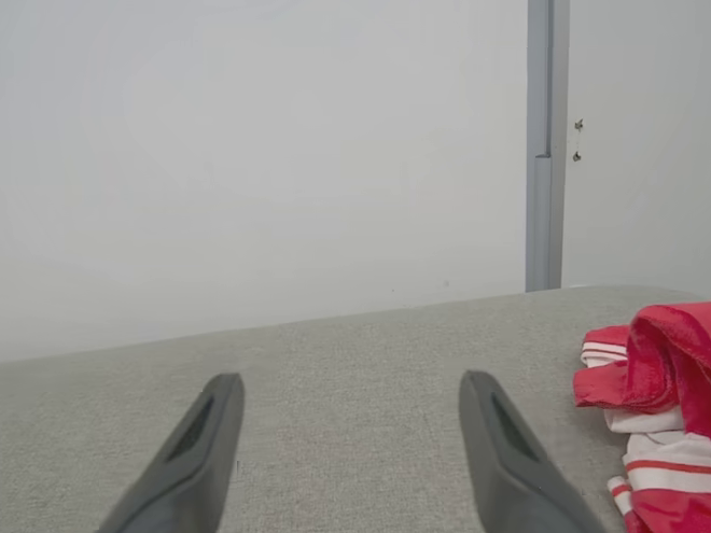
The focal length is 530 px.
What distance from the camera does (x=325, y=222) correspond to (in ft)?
2.207

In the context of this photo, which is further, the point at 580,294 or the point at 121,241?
the point at 121,241

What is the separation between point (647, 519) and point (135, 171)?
608 mm

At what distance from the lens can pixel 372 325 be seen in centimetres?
48.3

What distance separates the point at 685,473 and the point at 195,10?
0.605 m

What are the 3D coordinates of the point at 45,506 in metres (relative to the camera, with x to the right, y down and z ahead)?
(-0.181, 0.139, 0.287)

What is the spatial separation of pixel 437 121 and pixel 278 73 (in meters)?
0.189

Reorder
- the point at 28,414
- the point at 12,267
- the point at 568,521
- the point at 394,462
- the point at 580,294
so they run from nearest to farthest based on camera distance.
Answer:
the point at 568,521
the point at 394,462
the point at 28,414
the point at 580,294
the point at 12,267

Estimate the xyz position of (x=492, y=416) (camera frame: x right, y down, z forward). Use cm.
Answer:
(2.5, 2.7, 9.3)

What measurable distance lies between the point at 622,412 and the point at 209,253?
517mm

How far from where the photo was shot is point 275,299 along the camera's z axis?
69.5cm

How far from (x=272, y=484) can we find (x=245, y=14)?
505mm

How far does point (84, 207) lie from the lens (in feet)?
2.106

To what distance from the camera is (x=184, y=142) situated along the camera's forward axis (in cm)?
63.2

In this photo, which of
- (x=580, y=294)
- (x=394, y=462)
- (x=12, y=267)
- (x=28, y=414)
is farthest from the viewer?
(x=12, y=267)

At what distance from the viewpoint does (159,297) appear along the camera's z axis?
0.680m

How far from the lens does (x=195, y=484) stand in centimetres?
7.5

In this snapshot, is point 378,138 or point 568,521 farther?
point 378,138

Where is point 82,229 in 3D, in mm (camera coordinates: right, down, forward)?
(-333, -45, 649)

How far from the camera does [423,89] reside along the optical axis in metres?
0.639

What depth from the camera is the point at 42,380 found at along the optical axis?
0.445m

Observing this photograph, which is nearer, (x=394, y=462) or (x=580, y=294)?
(x=394, y=462)

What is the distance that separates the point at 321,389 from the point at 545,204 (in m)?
0.480
